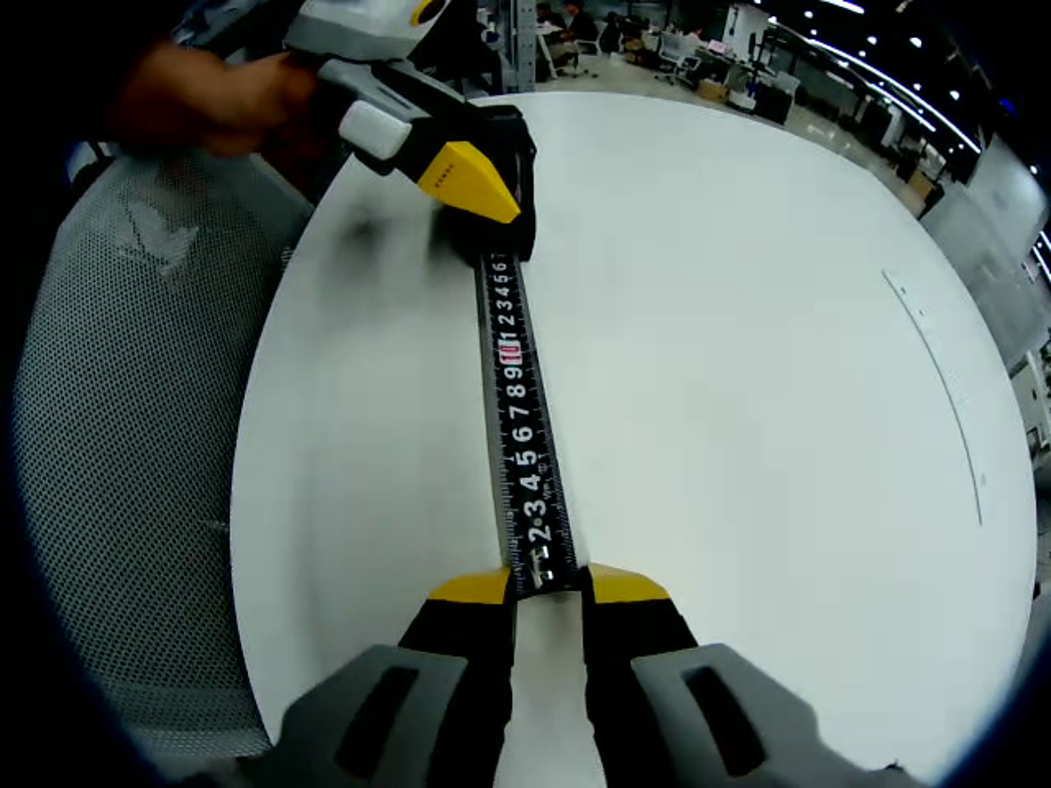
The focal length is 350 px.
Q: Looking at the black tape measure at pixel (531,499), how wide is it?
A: Around 2.5 centimeters, I'd say.
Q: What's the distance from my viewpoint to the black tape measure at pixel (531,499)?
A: Looks like 12.7 centimeters.
